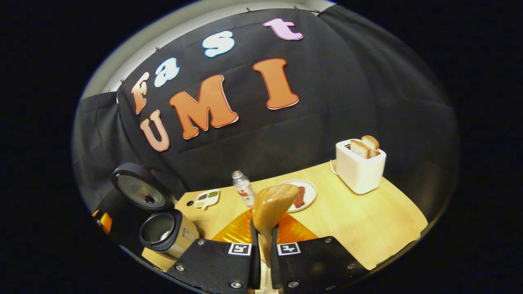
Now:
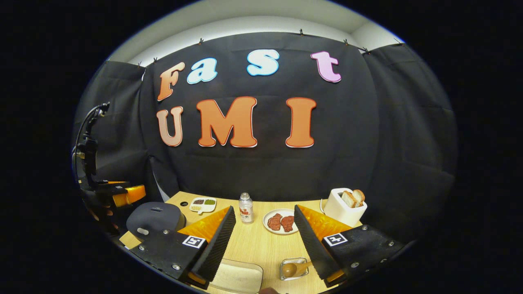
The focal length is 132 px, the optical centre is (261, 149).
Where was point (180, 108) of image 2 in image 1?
[157, 111]
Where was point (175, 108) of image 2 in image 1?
[153, 113]
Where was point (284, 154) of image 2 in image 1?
[271, 119]
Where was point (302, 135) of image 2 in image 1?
[283, 94]
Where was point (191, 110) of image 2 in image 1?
[167, 109]
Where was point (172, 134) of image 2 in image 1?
[159, 139]
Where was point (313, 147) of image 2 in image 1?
[299, 103]
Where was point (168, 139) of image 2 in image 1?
[157, 145]
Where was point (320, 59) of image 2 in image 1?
[274, 25]
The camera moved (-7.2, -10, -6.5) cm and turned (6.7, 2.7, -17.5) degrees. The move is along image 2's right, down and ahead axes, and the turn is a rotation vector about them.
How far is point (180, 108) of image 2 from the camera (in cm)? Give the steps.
Same point in image 1: (157, 111)
Lens distortion: too large to triangulate
Depth by eye ~ 66.7 cm
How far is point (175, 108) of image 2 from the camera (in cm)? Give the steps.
Same point in image 1: (153, 113)
Lens distortion: too large to triangulate
Depth by eye ~ 66.3 cm
